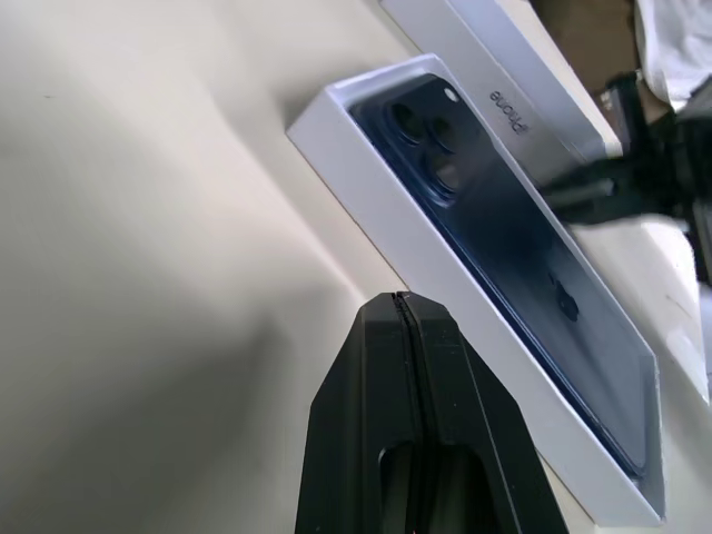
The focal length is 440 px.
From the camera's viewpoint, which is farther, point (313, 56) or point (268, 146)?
point (313, 56)

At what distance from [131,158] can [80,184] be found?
0.014 metres

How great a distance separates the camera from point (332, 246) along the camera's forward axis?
127 millimetres

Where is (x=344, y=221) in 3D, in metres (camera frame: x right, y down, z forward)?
(-0.004, -0.014, 0.135)

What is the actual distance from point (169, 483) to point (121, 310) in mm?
33

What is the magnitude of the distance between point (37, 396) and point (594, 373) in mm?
158

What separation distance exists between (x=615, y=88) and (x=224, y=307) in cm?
23.4

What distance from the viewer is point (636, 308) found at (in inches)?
11.04

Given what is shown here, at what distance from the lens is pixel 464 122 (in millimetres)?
172

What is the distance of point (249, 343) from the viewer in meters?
0.097

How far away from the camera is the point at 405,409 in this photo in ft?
0.198

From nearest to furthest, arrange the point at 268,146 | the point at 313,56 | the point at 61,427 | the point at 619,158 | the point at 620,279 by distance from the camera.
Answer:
the point at 61,427
the point at 268,146
the point at 313,56
the point at 619,158
the point at 620,279

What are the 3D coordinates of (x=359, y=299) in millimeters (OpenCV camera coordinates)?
(1, 9, 125)

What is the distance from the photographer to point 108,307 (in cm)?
8.2

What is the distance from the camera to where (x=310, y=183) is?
0.436 ft

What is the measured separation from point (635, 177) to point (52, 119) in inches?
9.02

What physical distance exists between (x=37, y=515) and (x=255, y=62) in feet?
0.426

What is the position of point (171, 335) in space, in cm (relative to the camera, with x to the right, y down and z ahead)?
(-3.7, 1.3, 8.7)

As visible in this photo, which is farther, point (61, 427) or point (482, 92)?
point (482, 92)

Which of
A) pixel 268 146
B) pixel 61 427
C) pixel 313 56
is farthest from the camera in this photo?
pixel 313 56

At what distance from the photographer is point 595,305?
0.184 m

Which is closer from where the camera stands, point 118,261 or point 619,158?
point 118,261

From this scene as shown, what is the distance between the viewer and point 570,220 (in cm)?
22.0
